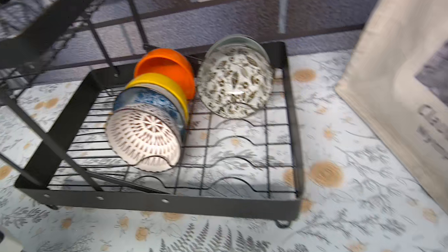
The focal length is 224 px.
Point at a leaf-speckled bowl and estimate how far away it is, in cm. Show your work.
Position in the image: (235, 80)
Edge pixels: (203, 62), (270, 94)
Apparent size = √((270 − 203)² + (94 − 62)²) = 74 px
Real size ≈ 11.8 cm
Distance = focal length × real size / apparent size = 224 × 11.8 / 74 = 35.7 cm
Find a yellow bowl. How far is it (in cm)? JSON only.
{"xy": [164, 83], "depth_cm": 33.3}
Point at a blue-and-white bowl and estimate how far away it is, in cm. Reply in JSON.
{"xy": [147, 99], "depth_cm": 30.6}
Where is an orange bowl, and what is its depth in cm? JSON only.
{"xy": [166, 62], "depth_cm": 38.7}
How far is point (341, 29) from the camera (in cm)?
45.0
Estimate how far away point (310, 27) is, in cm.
45.9
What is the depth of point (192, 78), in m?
0.394
